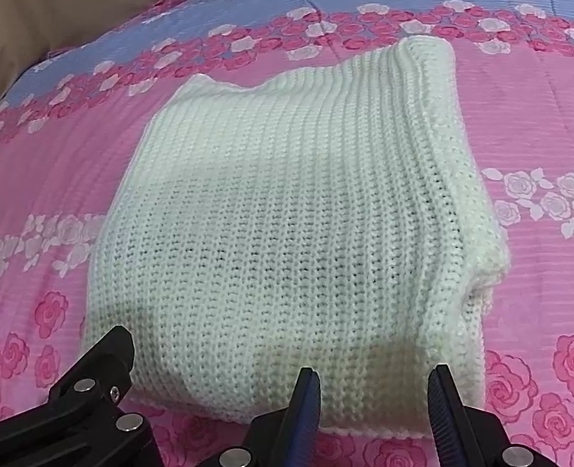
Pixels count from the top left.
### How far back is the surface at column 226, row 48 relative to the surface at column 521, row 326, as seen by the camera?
26.5 cm

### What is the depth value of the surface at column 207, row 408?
17.4 cm

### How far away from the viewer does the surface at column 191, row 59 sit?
46.3 cm

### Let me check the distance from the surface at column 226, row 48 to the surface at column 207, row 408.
41.5 cm

